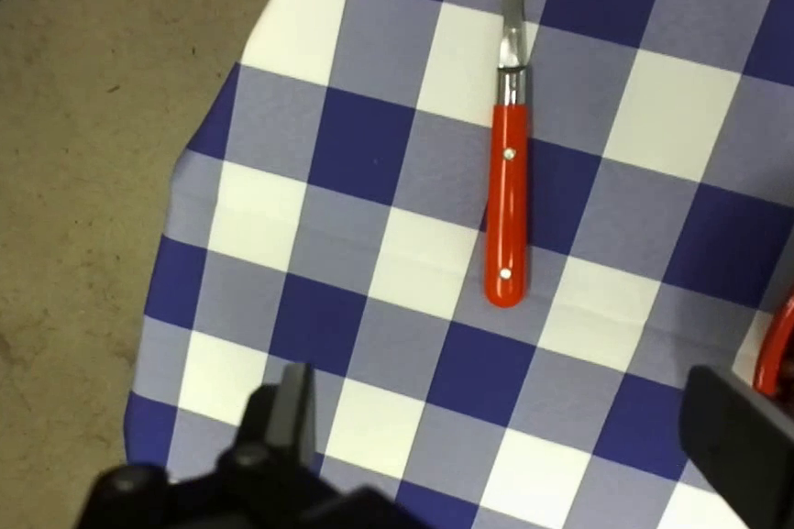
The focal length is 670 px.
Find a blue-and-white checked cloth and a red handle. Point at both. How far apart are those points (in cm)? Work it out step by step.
Blue-and-white checked cloth: at (745, 99), depth ≈ 26.7 cm
Red handle: at (504, 267), depth ≈ 28.8 cm
Offset in the image plane ≈ 11.2 cm
Depth offset = 28.8 − 26.7 = 2.1 cm
Total distance = √(offset in the image plane² + depth offset²) = √(11.2² + 2.1²) = 11.4 cm
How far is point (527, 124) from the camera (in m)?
0.285
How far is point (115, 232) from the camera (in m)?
1.128
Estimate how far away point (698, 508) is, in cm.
31.5
